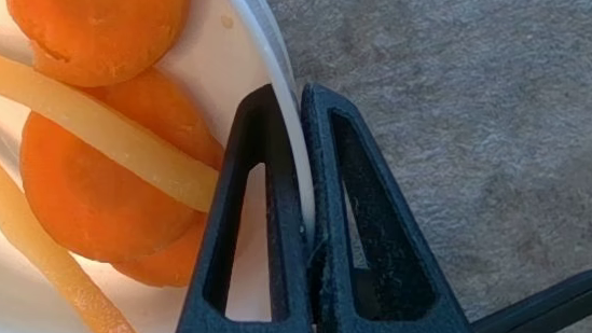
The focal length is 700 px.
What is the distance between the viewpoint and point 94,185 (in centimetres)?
13.4

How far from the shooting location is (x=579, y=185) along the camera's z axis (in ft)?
2.559

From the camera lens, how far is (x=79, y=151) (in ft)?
0.437

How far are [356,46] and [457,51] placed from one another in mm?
108

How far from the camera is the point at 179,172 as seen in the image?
13.1 cm

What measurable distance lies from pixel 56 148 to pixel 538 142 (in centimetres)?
70.9

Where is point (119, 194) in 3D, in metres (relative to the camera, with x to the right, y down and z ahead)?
(-0.035, 0.006, 0.135)

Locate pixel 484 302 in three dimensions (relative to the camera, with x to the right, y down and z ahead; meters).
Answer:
(0.205, 0.149, 0.790)

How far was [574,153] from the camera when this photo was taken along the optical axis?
30.39 inches

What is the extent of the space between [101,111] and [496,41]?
2.228 feet

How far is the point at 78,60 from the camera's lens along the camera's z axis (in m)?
0.127

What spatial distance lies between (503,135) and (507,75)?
0.065 meters

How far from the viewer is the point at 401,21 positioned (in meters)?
0.749

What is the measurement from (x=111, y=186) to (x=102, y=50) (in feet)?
0.088

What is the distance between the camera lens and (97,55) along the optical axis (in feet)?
0.418

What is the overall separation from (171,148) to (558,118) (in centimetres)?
70.2

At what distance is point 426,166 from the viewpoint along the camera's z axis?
31.02 inches

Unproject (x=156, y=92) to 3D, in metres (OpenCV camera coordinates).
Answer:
(-0.028, -0.015, 0.136)
